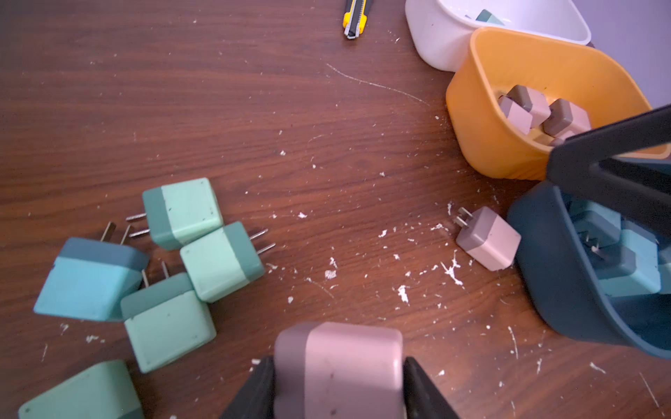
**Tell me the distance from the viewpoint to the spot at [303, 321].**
roughly 18.9 cm

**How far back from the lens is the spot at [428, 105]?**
roughly 30.4 cm

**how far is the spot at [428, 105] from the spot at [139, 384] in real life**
roughly 38.0 cm

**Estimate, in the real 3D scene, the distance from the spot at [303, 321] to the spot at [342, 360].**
roughly 12.2 cm

